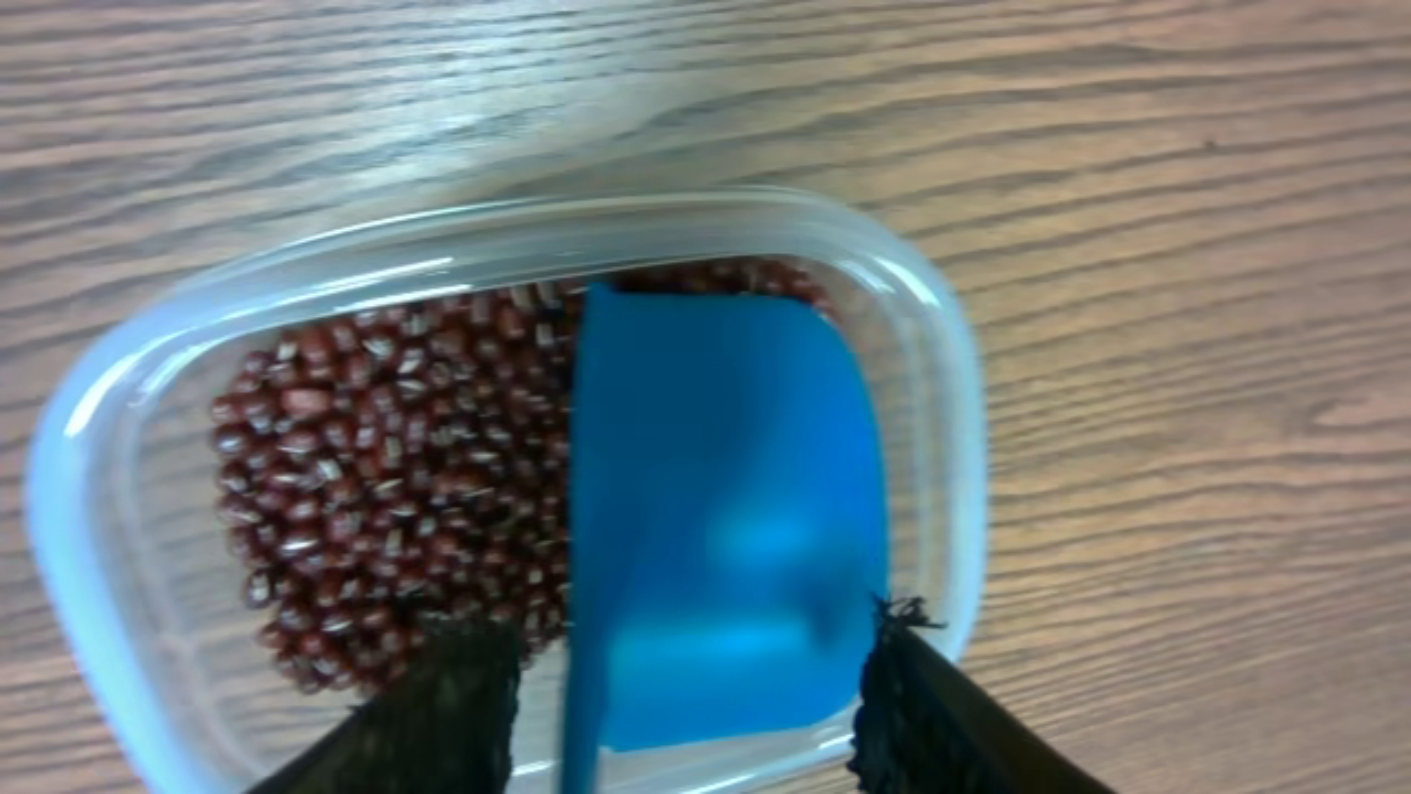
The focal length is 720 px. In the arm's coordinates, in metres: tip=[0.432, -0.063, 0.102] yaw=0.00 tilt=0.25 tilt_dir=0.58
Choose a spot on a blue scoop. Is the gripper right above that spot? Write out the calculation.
Blue scoop: pixel (728, 506)
Going straight down, the gripper lands at: (667, 560)
Error right in the image: about 0.012 m
Error up in the image: about 0.008 m
Image right, in the arm's axes = (cos(yaw), sin(yaw)) = (cos(0.00), sin(0.00)) = (1.000, 0.000)
Image up, in the arm's axes = (-sin(yaw), cos(yaw)) = (0.000, 1.000)
Move = error right * image right + error up * image up = 0.012 * (1.000, 0.000) + 0.008 * (0.000, 1.000) = (0.012, 0.008) m
New position = tip + move = (0.432, -0.063) + (0.012, 0.008) = (0.444, -0.055) m
Distance to move = sqrt(0.012^2 + 0.008^2) = 0.014 m
Lined up (within 0.02 m)? 0.014 < 0.02, so yes
